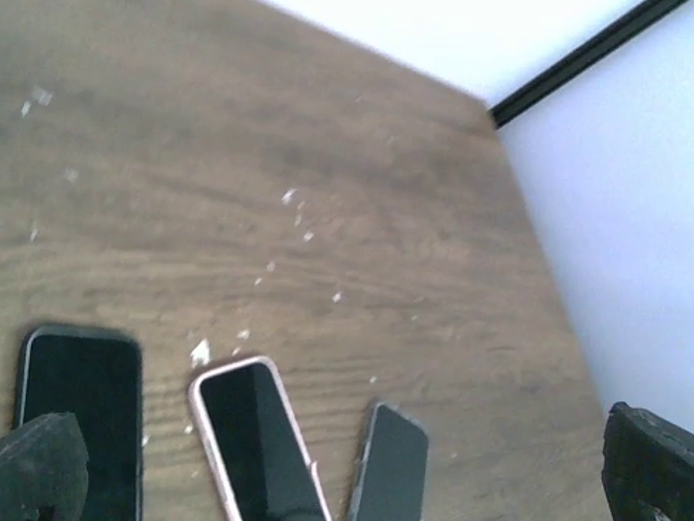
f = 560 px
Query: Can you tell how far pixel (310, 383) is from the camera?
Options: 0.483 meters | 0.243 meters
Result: 0.483 meters
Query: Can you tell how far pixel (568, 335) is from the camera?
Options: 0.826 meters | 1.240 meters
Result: 0.826 meters
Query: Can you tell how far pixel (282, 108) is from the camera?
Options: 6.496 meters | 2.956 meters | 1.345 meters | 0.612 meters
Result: 0.612 meters
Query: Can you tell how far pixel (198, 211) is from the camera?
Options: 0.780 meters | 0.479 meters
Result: 0.479 meters
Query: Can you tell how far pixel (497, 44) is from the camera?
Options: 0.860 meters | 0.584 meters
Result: 0.860 meters
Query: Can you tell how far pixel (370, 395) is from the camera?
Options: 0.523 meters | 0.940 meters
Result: 0.523 meters
